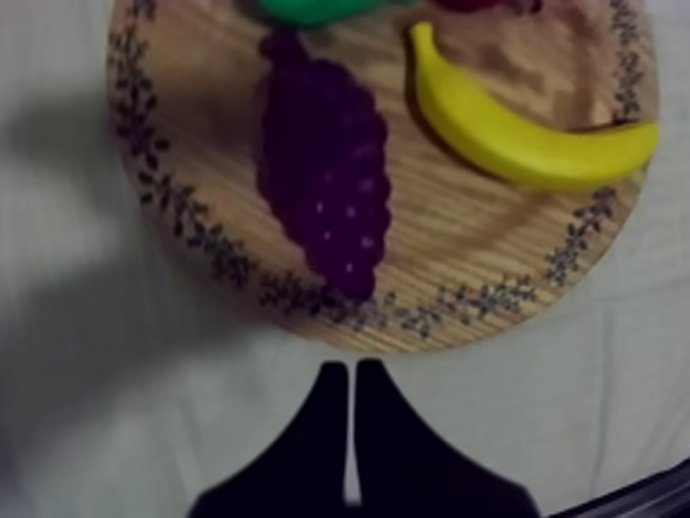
Tell me if the banana seen at (525, 139) is beyond 10 centimetres from the camera.
Yes.
How far do you reckon the banana seen at (525, 139) is from the board seen at (497, 234) in centimetres? Number only.
6
How far does the camera sit from the board seen at (497, 234) in centimetres? Number only.
30
Guess how far the spot at pixel (336, 284) is from the lens. Answer in centimetres. Number only.
26
Which is the more distant of the spot at pixel (678, 211) and the grapes seen at (324, 172)?
spot at pixel (678, 211)
Can you estimate how far the grapes seen at (324, 172) is from the spot at pixel (656, 222) in centimetres? Number only.
24
Going by depth from the camera, is the spot at pixel (634, 188) the nearer one relative to the spot at pixel (620, 423)?
Yes.
Say which is nearer to the lens: the spot at pixel (653, 460) or the spot at pixel (524, 234).
spot at pixel (524, 234)
